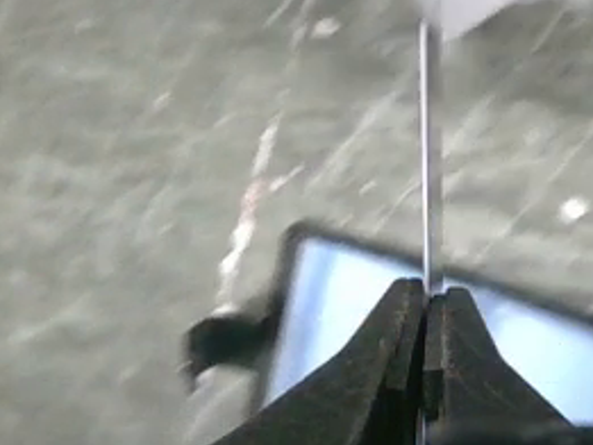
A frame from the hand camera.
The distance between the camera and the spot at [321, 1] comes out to 33.0 cm.
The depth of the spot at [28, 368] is 40.5 cm.
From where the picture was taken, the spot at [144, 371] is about 37.9 cm away.
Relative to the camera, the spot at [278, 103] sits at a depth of 34.1 cm.
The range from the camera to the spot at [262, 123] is 34.5 cm.
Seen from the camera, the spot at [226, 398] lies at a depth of 36.3 cm.
